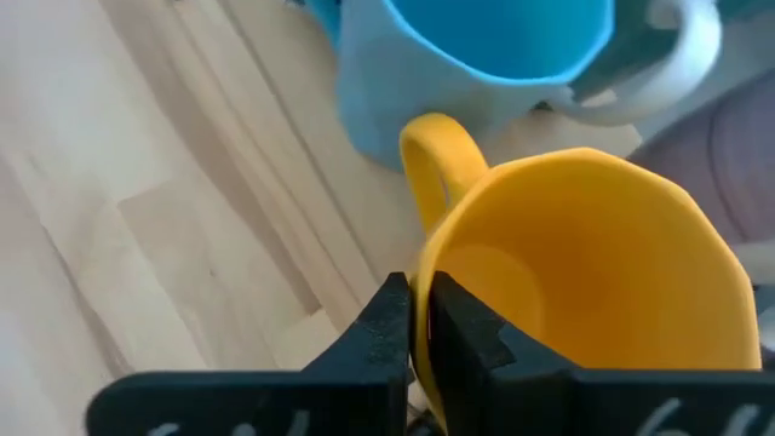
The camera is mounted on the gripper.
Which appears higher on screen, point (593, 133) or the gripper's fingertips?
Point (593, 133) is higher in the image.
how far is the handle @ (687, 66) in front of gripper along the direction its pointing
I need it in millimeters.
Approximately 51 mm.
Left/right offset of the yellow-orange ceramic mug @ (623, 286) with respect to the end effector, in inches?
2.8 in right, approximately.
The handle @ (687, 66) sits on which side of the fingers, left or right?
Right, that's it.
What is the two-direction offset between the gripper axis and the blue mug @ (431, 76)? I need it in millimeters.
Move 5 mm right and 55 mm up.
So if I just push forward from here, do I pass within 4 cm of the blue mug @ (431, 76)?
no
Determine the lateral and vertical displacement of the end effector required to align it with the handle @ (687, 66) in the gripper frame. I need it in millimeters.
It's 96 mm right and 59 mm up.
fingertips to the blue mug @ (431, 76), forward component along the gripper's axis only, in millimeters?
38 mm.
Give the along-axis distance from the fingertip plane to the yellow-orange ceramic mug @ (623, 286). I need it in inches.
0.9 in or so.
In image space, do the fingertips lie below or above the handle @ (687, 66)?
In the camera image, the fingertips are below the handle @ (687, 66).
